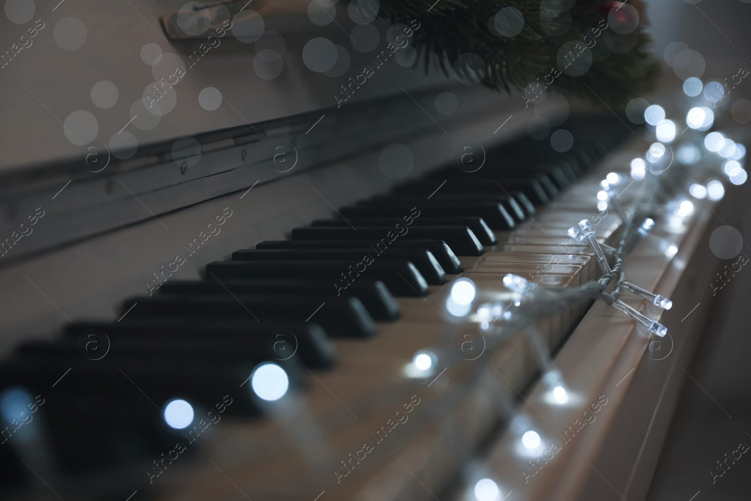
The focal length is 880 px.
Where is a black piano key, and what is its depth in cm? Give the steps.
Pixel: (210, 338)
Edges: (64, 334), (332, 345)
Apparent span = √((332 − 64)² + (345 − 334)²) = 268 px
Actual span ≈ 8.0 cm
Distance = focal length × actual span ÷ apparent span = 880 × 8.0 ÷ 268 = 26.3 cm
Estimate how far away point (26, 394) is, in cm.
25.6
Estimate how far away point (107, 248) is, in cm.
30.2
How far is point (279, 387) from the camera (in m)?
0.234
